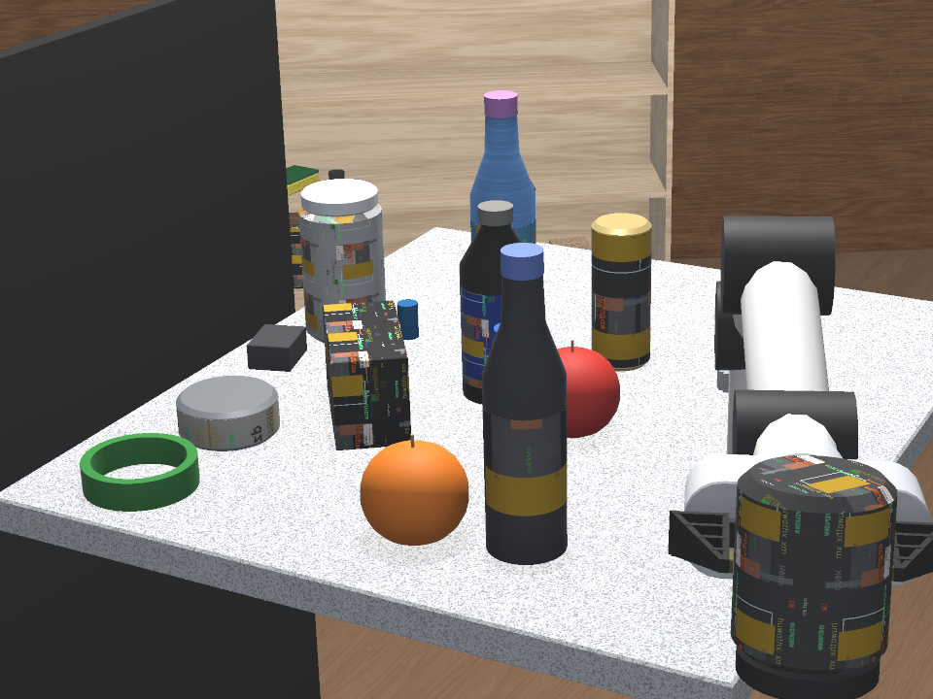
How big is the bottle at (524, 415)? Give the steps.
Real span ≈ 23.6 cm
Edges: (522, 243), (526, 564)
Span in the image = √((526 - 522)² + (564 - 243)²) = 321 px
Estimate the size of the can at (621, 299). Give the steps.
Real span ≈ 14.0 cm
Edges: (621, 213), (621, 370)
Span in the image = 370 - 213 = 157 px
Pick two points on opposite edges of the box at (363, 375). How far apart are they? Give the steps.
Real span ≈ 6.7 cm
Edges: (326, 378), (409, 372)
Span in the image = √((409 - 326)² + (378 - 372)²) = 83 px
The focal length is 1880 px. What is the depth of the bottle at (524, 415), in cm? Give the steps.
Distance = focal length · real span / span in the image = 1880 · 23.6 / 321 = 138.2 cm
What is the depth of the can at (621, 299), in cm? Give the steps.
Distance = focal length · real span / span in the image = 1880 · 14.0 / 157 = 167.6 cm
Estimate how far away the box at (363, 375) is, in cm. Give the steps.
Distance = focal length · real span / span in the image = 1880 · 6.7 / 83 = 151.8 cm
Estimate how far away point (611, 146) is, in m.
3.414
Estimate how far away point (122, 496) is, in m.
1.447
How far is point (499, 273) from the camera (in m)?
1.572
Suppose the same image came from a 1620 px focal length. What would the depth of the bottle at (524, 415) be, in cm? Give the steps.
Distance = focal length · real span / span in the image = 1620 · 23.6 / 321 = 119.1 cm
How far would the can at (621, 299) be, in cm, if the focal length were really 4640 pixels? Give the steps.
Distance = focal length · real span / span in the image = 4640 · 14.0 / 157 = 413.8 cm
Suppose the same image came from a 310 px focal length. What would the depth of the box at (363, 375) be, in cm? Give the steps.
Distance = focal length · real span / span in the image = 310 · 6.7 / 83 = 25.0 cm
